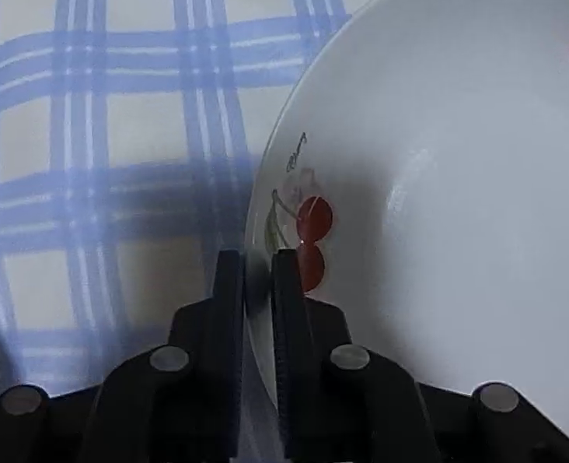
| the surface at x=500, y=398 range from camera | 7.5 centimetres |
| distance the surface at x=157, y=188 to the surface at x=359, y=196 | 6.9 centimetres |
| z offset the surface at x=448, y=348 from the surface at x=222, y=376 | 8.4 centimetres |
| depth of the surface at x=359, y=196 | 15.5 centimetres |
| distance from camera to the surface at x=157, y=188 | 16.3 centimetres |
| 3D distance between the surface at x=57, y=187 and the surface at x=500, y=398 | 15.3 centimetres |
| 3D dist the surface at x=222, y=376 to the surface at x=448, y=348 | 11.1 centimetres |
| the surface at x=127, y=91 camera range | 16.7 centimetres |
